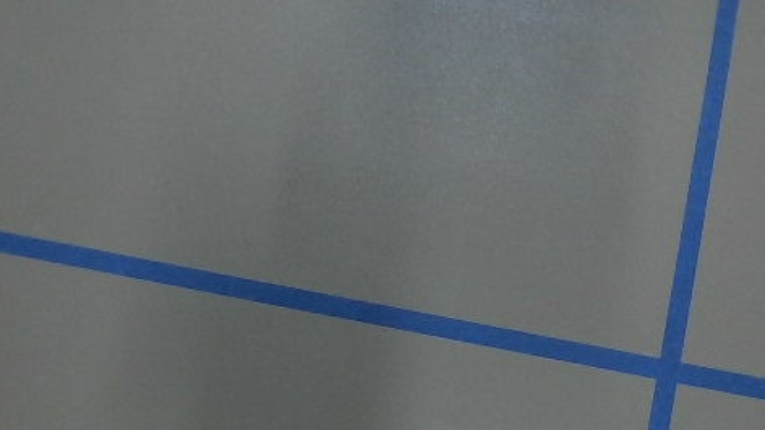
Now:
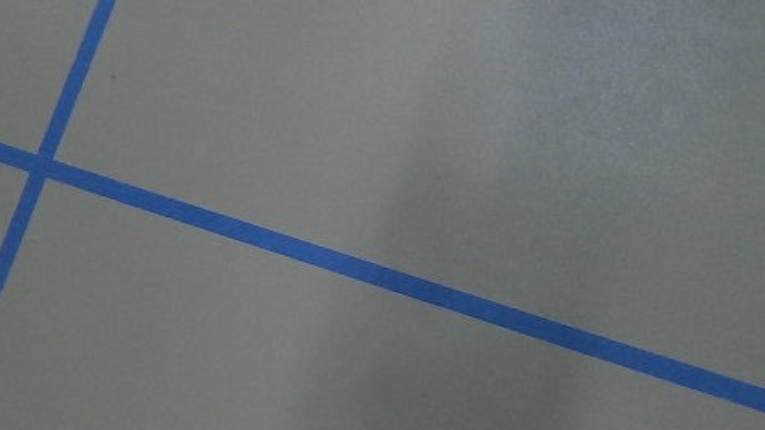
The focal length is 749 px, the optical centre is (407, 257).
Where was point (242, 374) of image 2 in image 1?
[110, 404]
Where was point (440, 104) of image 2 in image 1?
[281, 110]
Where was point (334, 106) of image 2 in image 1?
[173, 121]
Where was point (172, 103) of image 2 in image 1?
out of view
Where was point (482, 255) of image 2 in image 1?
[339, 256]
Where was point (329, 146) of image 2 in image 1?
[173, 163]
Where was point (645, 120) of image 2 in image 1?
[480, 109]
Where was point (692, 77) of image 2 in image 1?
[519, 63]
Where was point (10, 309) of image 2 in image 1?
out of view
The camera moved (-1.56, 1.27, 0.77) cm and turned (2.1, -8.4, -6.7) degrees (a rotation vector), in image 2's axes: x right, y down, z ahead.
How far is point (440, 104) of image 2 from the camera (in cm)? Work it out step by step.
Same point in image 1: (281, 110)
Lens distortion: small
With the camera's turn undone = (281, 110) rotated by (-2.1, 8.4, 6.7) degrees = (408, 133)
Shift in x = 408 - 440 = -32 px
Pixels from centre = 408 - 407 = 1 px
Depth = (focal length * move right - pixels from centre * move ahead) / shift = (749 * (-1.56) - 1 * 0.77) / (-32) = (-1168.44 - 0.77) / (-32) = -1169.21 / (-32) = 36.5 cm
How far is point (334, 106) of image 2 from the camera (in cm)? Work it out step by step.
Same point in image 1: (173, 121)
Lens distortion: small
With the camera's turn undone = (173, 121) rotated by (-2.1, 8.4, 6.7) degrees = (305, 134)
Shift in x = 305 - 334 = -29 px
Pixels from centre = 305 - 407 = -102 px
Depth = (focal length * move right - pixels from centre * move ahead) / shift = (749 * (-1.56) - (-102) * 0.77) / (-29) = (-1168.44 - (-78.54)) / (-29) = -1089.9 / (-29) = 37.6 cm
